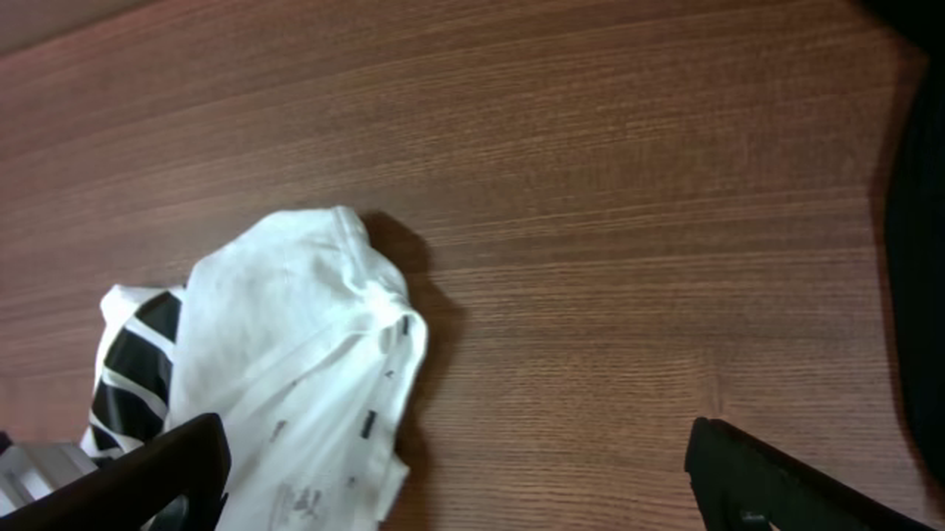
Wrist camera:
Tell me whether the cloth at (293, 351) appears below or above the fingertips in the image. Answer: above
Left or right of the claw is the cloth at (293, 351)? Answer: left
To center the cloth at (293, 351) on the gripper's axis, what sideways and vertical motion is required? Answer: 9.3cm to the left, 7.5cm down
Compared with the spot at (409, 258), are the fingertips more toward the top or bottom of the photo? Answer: bottom
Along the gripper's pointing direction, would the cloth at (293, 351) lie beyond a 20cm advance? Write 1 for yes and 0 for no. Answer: 0
